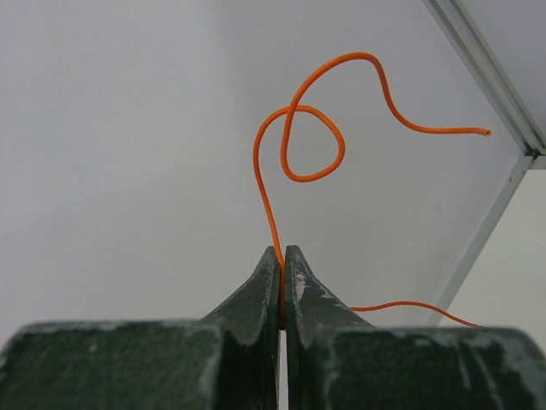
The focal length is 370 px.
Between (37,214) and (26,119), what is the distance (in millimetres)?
91

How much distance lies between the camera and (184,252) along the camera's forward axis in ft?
1.390

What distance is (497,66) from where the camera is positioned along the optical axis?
0.553 meters

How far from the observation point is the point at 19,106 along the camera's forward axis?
1.161 feet

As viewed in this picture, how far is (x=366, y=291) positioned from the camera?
0.527m

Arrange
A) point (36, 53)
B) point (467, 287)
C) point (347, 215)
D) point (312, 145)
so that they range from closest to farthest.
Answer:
1. point (36, 53)
2. point (312, 145)
3. point (347, 215)
4. point (467, 287)

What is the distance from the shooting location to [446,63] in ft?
1.797

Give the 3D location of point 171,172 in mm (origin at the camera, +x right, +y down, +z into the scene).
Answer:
(-112, -35, 411)

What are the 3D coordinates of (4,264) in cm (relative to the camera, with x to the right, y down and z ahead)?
(-25.6, 5.7, 36.0)

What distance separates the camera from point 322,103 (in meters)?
0.474

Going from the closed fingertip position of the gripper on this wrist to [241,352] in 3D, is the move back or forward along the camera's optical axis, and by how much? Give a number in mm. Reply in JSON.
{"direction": "back", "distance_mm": 107}

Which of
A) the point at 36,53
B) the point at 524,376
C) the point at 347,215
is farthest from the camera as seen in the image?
the point at 347,215

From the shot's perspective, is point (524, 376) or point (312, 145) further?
point (312, 145)

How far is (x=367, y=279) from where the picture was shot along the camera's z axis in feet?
1.725

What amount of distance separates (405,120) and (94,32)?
0.399 metres

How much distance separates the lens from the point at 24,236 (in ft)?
1.195

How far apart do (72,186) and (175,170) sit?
101mm

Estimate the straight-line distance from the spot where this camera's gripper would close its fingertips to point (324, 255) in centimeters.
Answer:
35.5

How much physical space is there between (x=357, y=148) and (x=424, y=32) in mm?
206

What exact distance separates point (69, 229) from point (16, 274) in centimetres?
6.2

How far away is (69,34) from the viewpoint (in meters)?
0.364

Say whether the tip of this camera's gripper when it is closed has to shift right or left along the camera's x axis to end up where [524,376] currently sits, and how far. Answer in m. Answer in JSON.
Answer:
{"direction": "right", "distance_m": 0.016}

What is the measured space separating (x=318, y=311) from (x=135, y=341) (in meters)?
0.055

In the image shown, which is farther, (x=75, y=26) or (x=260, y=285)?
(x=75, y=26)

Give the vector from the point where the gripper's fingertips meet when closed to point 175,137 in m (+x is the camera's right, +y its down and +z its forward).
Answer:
(-0.111, -0.092, 0.260)

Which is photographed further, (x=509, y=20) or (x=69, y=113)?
(x=509, y=20)

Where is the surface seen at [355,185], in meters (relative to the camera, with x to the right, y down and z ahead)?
(0.114, -0.026, 0.503)
